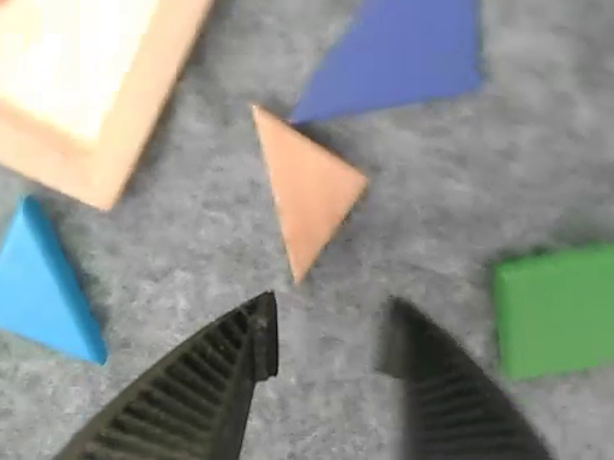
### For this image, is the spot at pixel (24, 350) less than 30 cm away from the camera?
yes

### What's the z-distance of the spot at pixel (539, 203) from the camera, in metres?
The camera is 0.15 m from the spot at pixel (539, 203).

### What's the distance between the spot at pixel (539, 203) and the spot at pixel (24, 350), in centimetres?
Best guess: 15 cm.

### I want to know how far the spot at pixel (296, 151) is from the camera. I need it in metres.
0.13 m, roughly.

